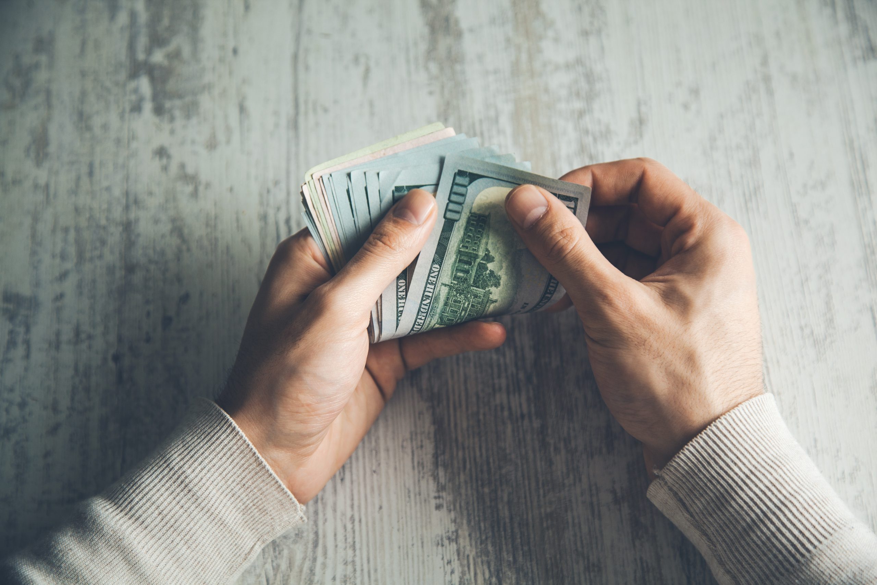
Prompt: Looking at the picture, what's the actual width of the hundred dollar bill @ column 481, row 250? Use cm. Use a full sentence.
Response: A grasp on the hundred dollar bill @ column 481, row 250 requires a jaw opening of about 7.0 cm.

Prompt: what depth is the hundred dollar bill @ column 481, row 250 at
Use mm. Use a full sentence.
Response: The hundred dollar bill @ column 481, row 250 appears at a camera distance of 206 mm.

